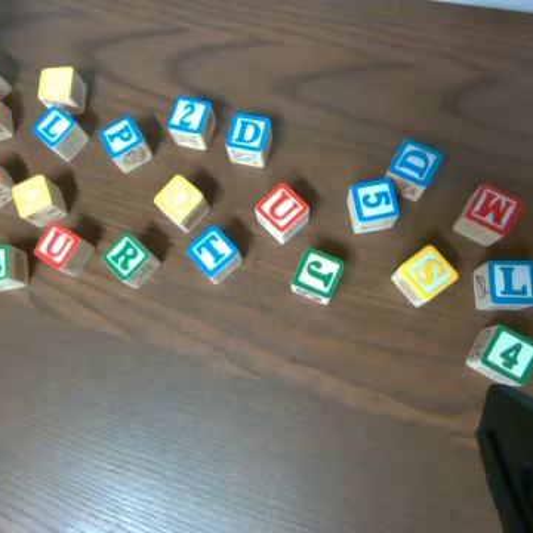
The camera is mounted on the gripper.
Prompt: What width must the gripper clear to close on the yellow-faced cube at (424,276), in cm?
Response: I'd say 3.5 cm.

